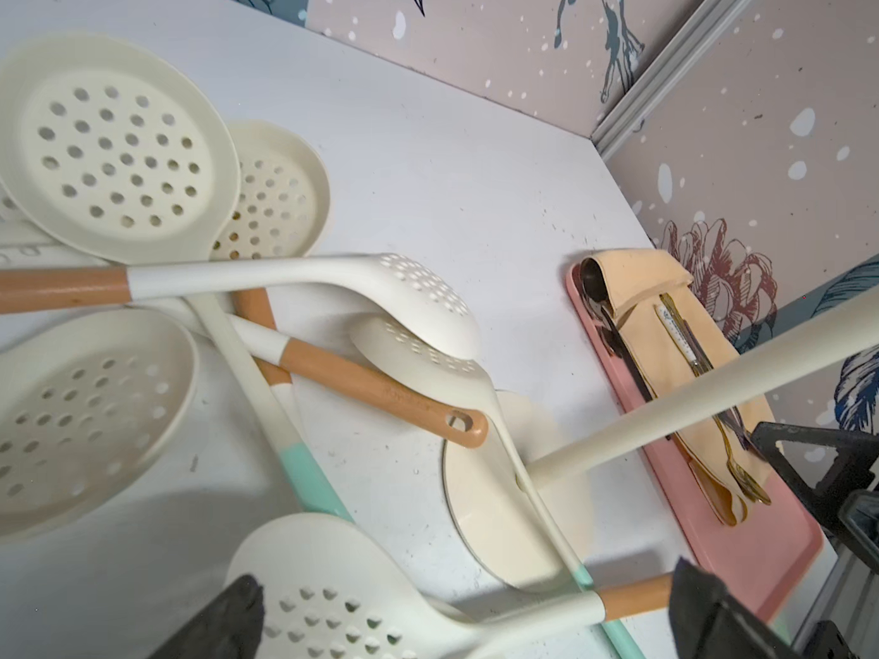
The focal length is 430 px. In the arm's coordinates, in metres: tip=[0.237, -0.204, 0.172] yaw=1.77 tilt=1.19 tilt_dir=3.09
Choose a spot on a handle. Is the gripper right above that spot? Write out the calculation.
Handle: pixel (39, 291)
Spot straight below the gripper: (312, 637)
Error right in the picture: about -0.141 m
Error up in the picture: about 0.110 m
Picture right, in the arm's axes = (cos(yaw), sin(yaw)) = (cos(1.77), sin(1.77)) = (-0.198, 0.980)
Picture up, in the arm's axes = (-sin(yaw), cos(yaw)) = (-0.980, -0.198)
Move = error right * picture right + error up * picture up = -0.141 * (-0.198, 0.980) + 0.110 * (-0.980, -0.198) = (-0.080, -0.160) m
Goal = tip + move = (0.237, -0.204) + (-0.080, -0.160) = (0.157, -0.364) m
Length of the move = sqrt((-0.080)^2 + (-0.160)^2) = 0.179 m
Lined up (within 0.02 m)? 0.179 >= 0.02, so no
